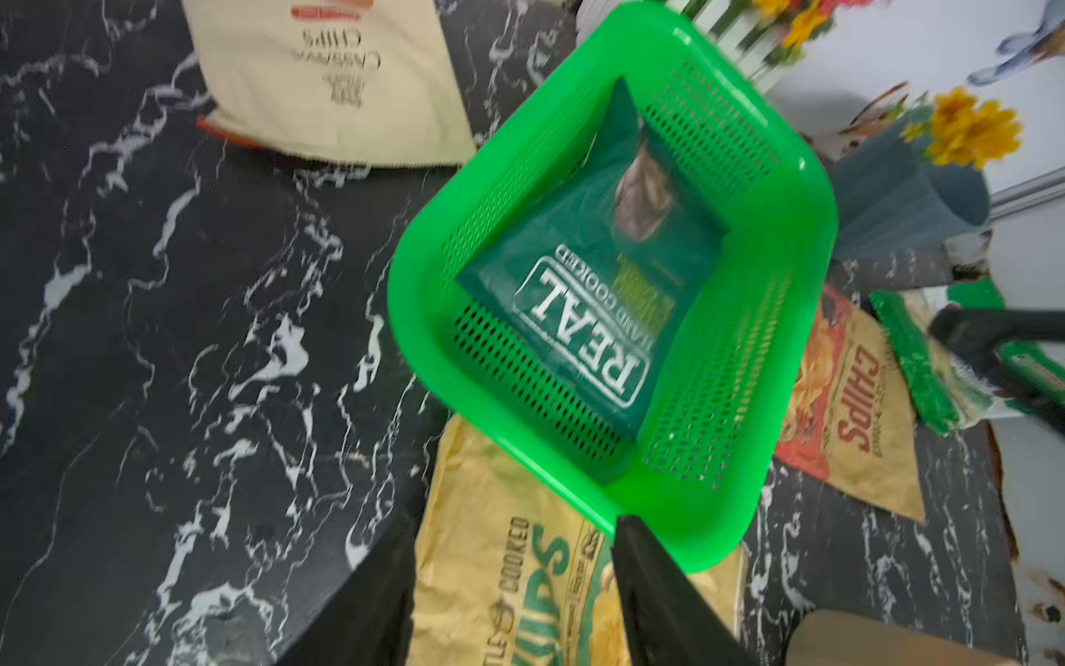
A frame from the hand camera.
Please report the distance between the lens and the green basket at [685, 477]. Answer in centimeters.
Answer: 26.9
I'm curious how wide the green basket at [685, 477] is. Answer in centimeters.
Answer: 27.1
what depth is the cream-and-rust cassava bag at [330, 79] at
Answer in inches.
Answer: 11.5
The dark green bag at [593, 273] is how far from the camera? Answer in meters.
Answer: 0.315
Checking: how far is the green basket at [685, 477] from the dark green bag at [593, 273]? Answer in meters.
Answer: 0.162
